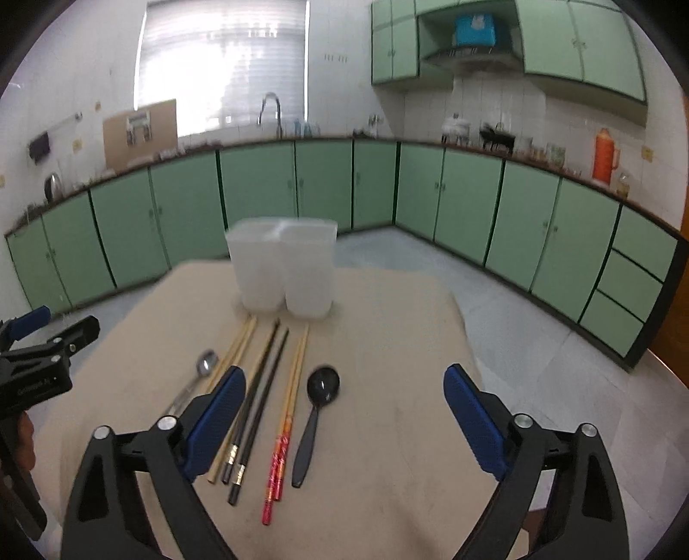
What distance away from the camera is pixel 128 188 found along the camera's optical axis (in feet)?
3.489

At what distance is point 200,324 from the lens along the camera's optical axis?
1.174 feet

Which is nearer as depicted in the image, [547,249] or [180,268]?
[180,268]

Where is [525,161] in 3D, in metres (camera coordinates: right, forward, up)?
(0.986, 1.055, 0.717)

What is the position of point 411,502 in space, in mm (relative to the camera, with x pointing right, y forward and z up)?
(56, 164, -174)

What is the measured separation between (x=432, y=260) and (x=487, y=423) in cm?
176.0

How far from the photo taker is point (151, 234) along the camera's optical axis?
1276 mm

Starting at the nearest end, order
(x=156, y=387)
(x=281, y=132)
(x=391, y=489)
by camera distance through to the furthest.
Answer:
1. (x=391, y=489)
2. (x=156, y=387)
3. (x=281, y=132)

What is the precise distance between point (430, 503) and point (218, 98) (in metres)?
2.364

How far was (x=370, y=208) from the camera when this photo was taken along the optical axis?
6.705 ft

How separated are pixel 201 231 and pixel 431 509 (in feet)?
5.632

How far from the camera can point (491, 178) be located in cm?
129.3

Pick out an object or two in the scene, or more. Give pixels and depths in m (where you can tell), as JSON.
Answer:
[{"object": "beige cloth", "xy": [387, 344], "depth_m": 0.332}, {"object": "grey floor", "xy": [538, 327], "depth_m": 1.109}, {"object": "orange thermos", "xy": [605, 155]}, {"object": "black spoon", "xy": [316, 409], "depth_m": 0.249}, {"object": "metal spoon", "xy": [202, 372], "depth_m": 0.279}, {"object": "translucent white two-compartment holder", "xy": [283, 267], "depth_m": 0.337}]

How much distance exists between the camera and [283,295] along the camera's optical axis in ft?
1.272

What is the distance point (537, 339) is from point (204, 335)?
1354 millimetres

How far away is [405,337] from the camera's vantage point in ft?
1.131

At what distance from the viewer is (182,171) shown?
121.3cm

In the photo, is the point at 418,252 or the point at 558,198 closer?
the point at 558,198
